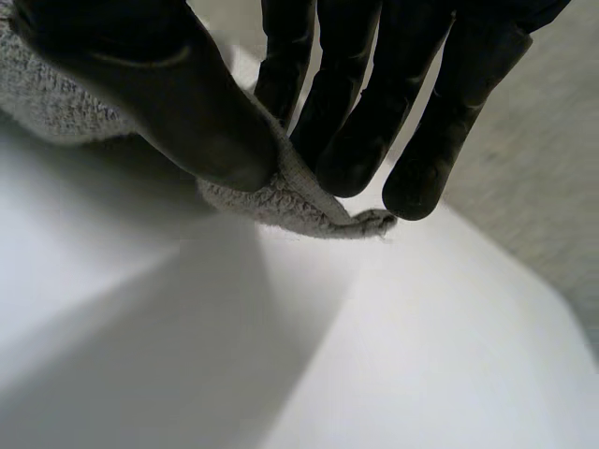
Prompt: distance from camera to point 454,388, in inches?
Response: approximately 9.6 inches

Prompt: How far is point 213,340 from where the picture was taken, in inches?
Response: approximately 6.7 inches

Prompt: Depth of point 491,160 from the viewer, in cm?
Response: approximately 58.7 centimeters

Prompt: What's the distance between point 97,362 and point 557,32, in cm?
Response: approximately 65.5 centimeters

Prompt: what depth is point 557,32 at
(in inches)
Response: approximately 20.0 inches

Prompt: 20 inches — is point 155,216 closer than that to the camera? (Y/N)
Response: Y

